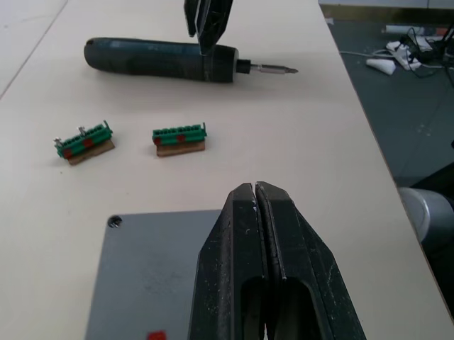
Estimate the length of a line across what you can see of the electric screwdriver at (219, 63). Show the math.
True span: about 23.7 cm
Opposite edges: (85, 52), (297, 70)
Span in the image = sqrt((297 - 85)^2 + (70 - 52)^2) = 213 px
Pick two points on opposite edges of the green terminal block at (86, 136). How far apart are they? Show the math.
True span: about 4.6 cm
Opposite edges: (57, 151), (108, 126)
Span in the image = sqrt((108 - 57)^2 + (151 - 126)^2) = 57 px
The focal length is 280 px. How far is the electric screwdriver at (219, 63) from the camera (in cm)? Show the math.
Depth = focal length * true span / span in the image = 280 * 23.7 / 213 = 31.2 cm
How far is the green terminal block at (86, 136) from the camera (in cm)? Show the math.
Depth = focal length * true span / span in the image = 280 * 4.6 / 57 = 22.6 cm
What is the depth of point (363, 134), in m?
0.274
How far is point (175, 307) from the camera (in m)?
0.125
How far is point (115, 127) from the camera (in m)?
0.268
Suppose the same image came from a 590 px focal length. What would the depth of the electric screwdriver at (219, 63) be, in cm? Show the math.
Depth = focal length * true span / span in the image = 590 * 23.7 / 213 = 65.6 cm
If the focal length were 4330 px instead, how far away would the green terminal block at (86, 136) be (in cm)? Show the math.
Depth = focal length * true span / span in the image = 4330 * 4.6 / 57 = 349.4 cm
